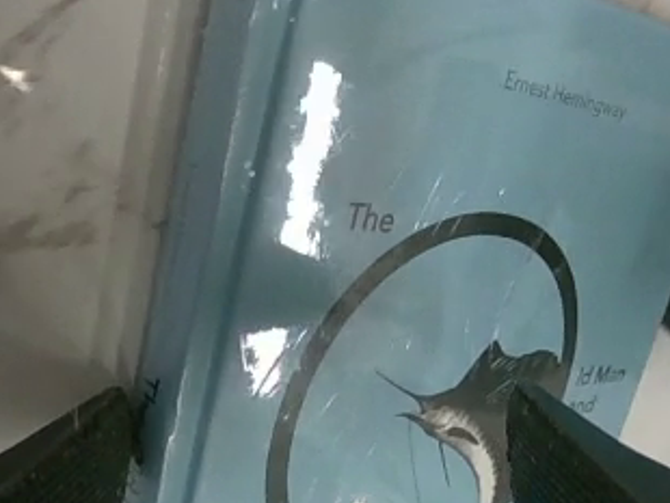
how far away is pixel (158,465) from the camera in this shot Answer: Estimated at 14.4cm.
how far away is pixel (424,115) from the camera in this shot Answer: Estimated at 15.3cm.
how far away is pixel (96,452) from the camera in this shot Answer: Estimated at 12.7cm.
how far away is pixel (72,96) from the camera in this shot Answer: Estimated at 12.7cm.
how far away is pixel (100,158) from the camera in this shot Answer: Estimated at 13.3cm.
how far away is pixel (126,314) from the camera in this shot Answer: Estimated at 14.5cm.
